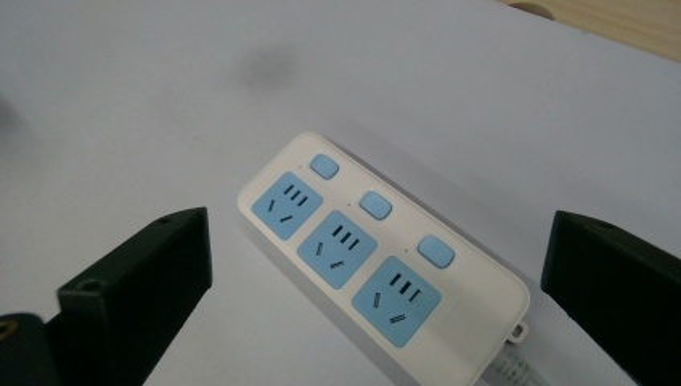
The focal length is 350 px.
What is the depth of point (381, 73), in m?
0.276
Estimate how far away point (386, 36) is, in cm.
29.2
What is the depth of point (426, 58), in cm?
27.4
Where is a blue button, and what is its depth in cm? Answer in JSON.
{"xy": [436, 251], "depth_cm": 18.1}
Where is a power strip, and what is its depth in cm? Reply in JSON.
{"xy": [434, 299], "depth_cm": 17.2}
